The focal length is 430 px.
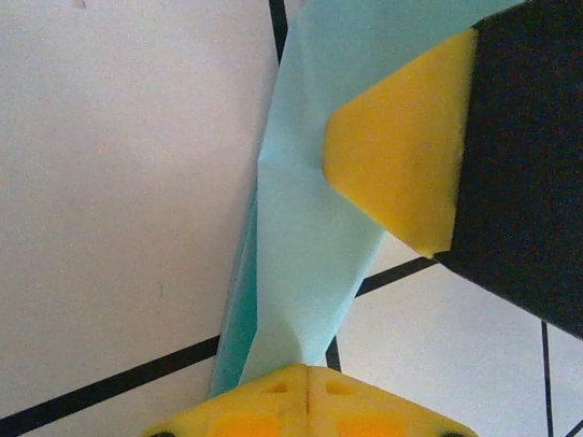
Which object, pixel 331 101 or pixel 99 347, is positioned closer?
pixel 99 347

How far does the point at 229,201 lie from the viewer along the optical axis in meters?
0.090

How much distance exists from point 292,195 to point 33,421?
0.064 meters

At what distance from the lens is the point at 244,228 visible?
92 mm

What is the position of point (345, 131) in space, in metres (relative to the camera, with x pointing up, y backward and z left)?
(0.017, -0.086, -0.011)

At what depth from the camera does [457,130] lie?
62mm

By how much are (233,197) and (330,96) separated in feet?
0.110

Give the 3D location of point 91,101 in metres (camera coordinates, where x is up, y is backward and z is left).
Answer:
(0.020, -0.075, 0.035)

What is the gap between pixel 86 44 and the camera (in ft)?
0.243

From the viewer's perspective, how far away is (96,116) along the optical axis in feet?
0.247

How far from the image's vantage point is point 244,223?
92 mm

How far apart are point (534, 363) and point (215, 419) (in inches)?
5.51

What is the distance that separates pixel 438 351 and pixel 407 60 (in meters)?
0.084

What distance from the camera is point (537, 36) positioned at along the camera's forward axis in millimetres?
55

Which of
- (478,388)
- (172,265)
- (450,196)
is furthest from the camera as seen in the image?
(478,388)

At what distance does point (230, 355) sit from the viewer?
0.090 meters

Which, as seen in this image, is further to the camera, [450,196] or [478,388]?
[478,388]

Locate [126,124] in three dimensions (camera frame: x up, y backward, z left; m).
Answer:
(0.017, -0.078, 0.030)

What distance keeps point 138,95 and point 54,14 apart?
17 mm

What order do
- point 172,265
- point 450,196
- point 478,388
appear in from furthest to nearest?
point 478,388, point 172,265, point 450,196

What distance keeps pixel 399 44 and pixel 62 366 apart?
10.3 centimetres

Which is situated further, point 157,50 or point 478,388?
point 478,388

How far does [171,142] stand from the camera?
8.3cm
